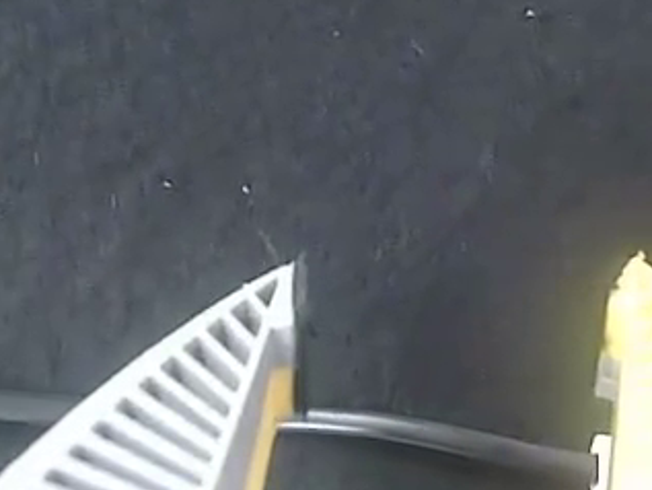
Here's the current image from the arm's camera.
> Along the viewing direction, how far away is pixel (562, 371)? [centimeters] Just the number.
18.0
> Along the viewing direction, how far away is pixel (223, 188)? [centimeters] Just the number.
19.1
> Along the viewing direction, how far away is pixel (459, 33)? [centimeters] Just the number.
20.8
